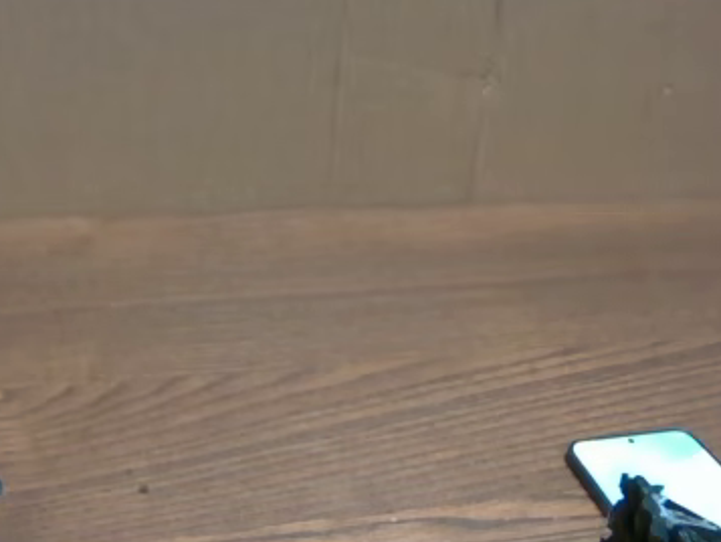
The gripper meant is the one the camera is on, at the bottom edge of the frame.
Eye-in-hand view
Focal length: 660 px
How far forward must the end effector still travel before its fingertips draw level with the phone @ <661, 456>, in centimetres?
Roughly 20.0 centimetres.
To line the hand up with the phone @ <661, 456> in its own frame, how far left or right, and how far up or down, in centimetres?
The gripper should go 18.8 centimetres to the right and 16.0 centimetres down.
